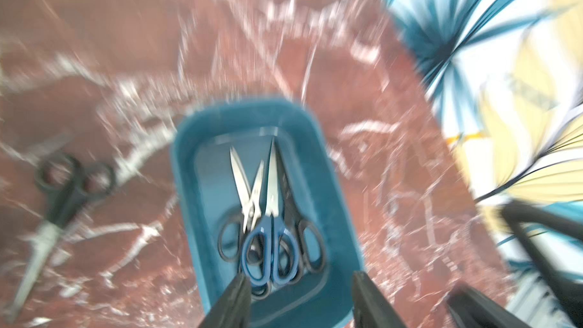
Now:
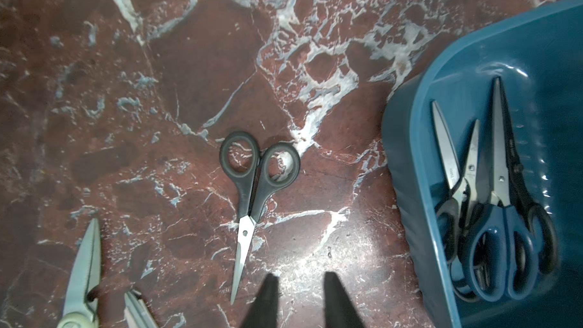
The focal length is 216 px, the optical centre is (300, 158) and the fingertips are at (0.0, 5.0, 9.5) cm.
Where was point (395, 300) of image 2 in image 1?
[199, 310]
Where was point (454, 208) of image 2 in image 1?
[241, 218]
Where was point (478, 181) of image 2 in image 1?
[260, 201]
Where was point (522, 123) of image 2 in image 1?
[293, 167]
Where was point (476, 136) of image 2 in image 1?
[260, 171]
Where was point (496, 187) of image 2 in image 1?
[268, 203]
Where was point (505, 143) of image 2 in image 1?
[278, 175]
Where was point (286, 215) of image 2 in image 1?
[98, 229]
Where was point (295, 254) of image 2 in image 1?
[100, 268]
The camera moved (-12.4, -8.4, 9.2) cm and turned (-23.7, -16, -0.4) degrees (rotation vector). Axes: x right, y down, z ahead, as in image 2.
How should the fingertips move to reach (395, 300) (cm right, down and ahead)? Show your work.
In image 1: (199, 310)
Lens distortion: small
Without the rotation = (199, 310) rotated by (23.7, 16, 0.4) degrees = (276, 195)
Disparity in x = 276 − 395 = -119 px
Pixels from centre = 276 − 300 = -24 px
Depth = (focal length × move right − pixels from centre × move ahead) ÷ disparity = (216 × (-12.4) − (-24) × 9.2) ÷ (-119) = (-2678.4 − (-220.8)) ÷ (-119) = -2457.6 ÷ (-119) = 20.7 cm
Right of the camera ≈ 9.1 cm
Down from the camera ≈ 12.7 cm
Offset = (right, down, depth) − fingertips = (9.1, 12.7, 20.7) − (0.0, 5.0, 9.5) = (9.1, 7.7, 11.2) cm
Between the fingers? no
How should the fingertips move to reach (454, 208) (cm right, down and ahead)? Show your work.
In image 1: (241, 218)
Lens distortion: small
Without the rotation = (241, 218) rotated by (23.7, 16, 0.4) degrees = (304, 126)
Disparity in x = 304 − 454 = -150 px
Pixels from centre = 304 − 300 = 4 px
Depth = (focal length × move right − pixels from centre × move ahead) ÷ disparity = (216 × (-12.4) − 4 × 9.2) ÷ (-150) = (-2678.4 − 36.8) ÷ (-150) = -2715.2 ÷ (-150) = 18.1 cm
Right of the camera ≈ 12.9 cm
Down from the camera ≈ 3.9 cm
Offset = (right, down, depth) − fingertips = (12.9, 3.9, 18.1) − (0.0, 5.0, 9.5) = (12.9, -1.1, 8.6) cm
Between the fingers? no
